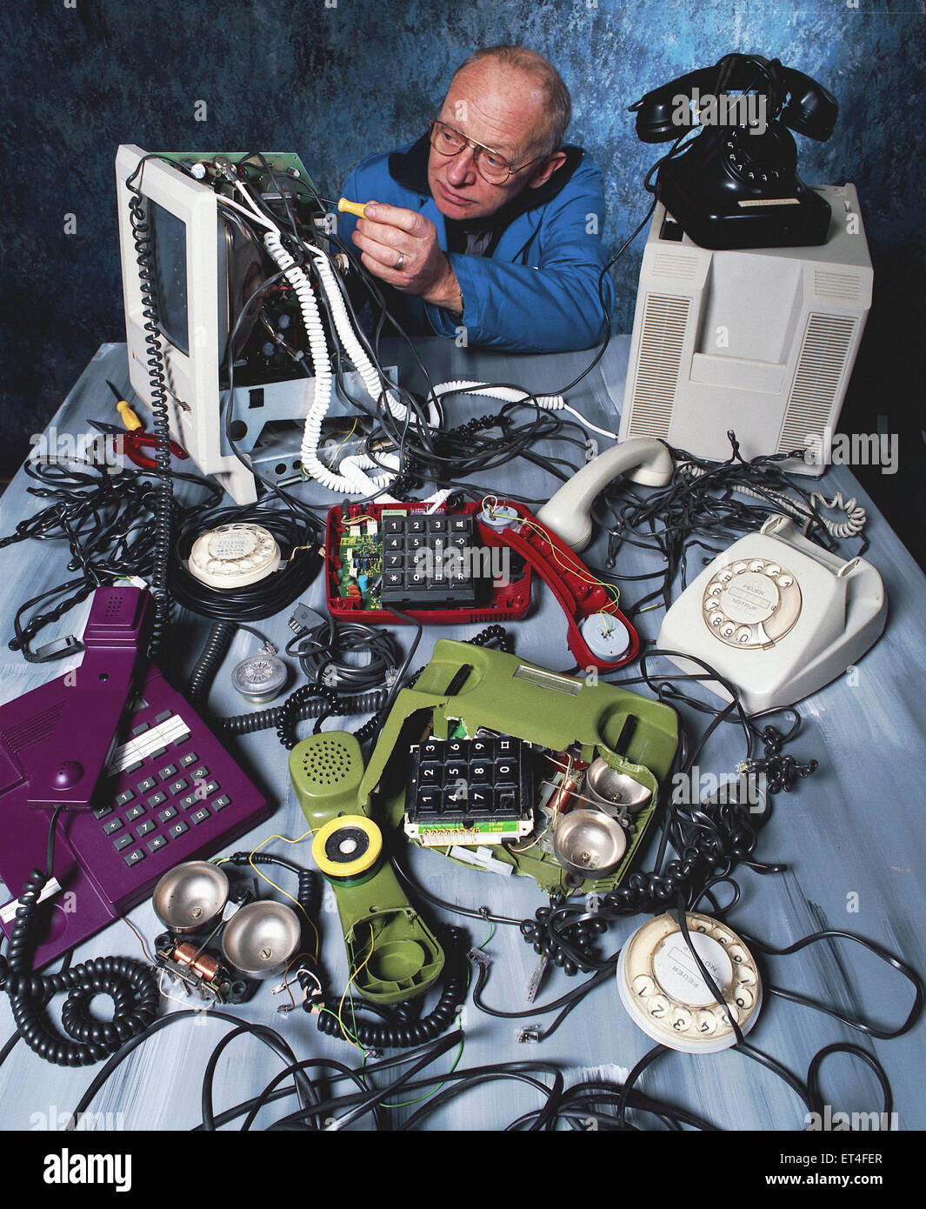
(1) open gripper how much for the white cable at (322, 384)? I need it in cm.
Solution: 1.4 cm
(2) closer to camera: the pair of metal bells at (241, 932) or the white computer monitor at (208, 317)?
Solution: The pair of metal bells
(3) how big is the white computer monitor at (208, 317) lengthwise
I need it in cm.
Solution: 32.0 cm
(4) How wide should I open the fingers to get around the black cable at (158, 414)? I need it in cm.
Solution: 1.3 cm
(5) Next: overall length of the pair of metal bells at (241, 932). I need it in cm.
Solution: 10.6 cm
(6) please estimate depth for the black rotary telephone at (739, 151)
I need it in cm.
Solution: 103.5 cm
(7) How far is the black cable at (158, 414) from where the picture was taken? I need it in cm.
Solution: 105.2 cm
